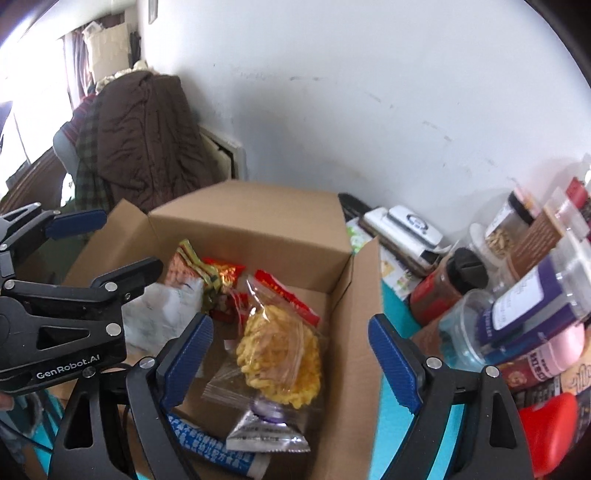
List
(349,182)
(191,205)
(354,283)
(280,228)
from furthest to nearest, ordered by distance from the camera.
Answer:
(349,182) > (191,205) > (280,228) > (354,283)

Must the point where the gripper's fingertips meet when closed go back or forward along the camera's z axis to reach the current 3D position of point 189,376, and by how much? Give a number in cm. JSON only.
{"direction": "back", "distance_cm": 5.1}

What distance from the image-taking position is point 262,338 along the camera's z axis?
0.503 feet

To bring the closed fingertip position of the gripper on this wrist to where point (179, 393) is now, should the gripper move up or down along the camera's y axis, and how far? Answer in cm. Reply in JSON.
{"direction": "down", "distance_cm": 1.8}

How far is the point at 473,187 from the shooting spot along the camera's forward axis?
0.242m

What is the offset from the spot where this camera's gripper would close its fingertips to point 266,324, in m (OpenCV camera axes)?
(-0.020, 0.017, 0.033)

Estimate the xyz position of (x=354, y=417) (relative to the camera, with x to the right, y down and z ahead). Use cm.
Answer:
(3.9, 10.3, 11.1)

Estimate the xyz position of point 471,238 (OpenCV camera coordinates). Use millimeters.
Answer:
(234, -18, 229)

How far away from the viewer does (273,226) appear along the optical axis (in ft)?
0.771

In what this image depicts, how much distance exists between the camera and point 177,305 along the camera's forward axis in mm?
168

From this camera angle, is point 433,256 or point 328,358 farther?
point 433,256

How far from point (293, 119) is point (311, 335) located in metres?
0.471

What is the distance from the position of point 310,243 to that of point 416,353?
0.503 ft

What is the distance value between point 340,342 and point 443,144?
0.302 m

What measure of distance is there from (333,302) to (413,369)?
187mm

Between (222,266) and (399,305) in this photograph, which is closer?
(222,266)

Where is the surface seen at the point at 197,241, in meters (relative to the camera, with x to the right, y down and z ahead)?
(-0.107, -0.012, 0.244)

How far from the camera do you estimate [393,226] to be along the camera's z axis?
328 millimetres

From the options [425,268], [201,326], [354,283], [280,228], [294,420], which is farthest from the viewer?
[425,268]

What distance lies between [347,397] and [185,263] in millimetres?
190

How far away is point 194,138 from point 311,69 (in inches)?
17.60

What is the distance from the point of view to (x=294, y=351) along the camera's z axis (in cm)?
15.8

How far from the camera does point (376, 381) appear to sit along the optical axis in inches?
4.41

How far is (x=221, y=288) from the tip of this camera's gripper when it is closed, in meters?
0.105

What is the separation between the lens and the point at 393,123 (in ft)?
0.976

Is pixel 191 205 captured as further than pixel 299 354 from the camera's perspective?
Yes

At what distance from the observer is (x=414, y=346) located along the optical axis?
81 millimetres
